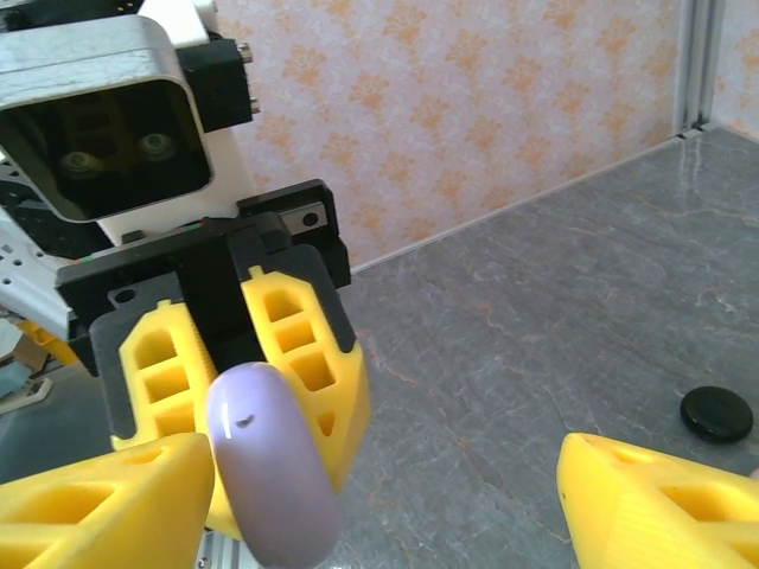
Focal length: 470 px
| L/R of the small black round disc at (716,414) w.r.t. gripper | right |
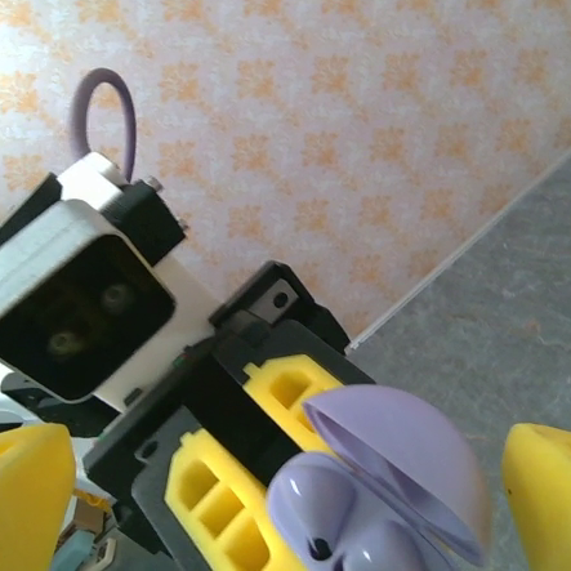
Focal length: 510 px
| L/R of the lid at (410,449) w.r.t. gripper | right |
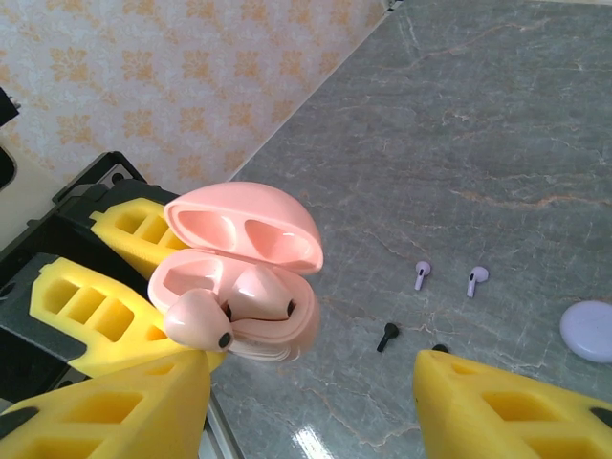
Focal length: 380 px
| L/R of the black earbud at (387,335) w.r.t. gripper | right |
